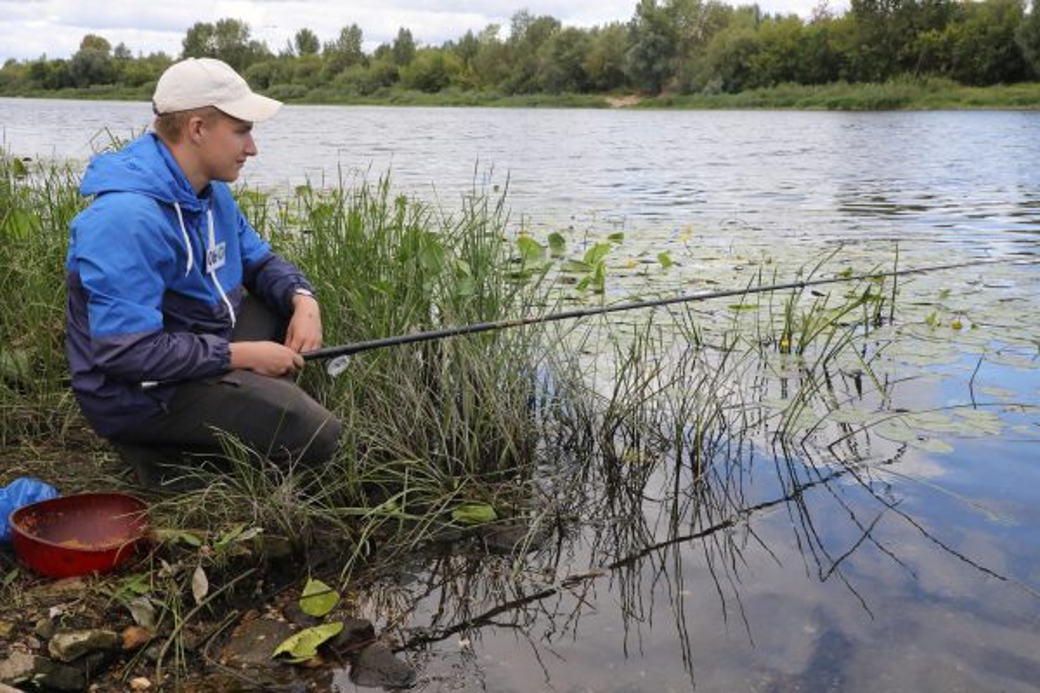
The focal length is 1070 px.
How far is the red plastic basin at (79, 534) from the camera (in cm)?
284.4
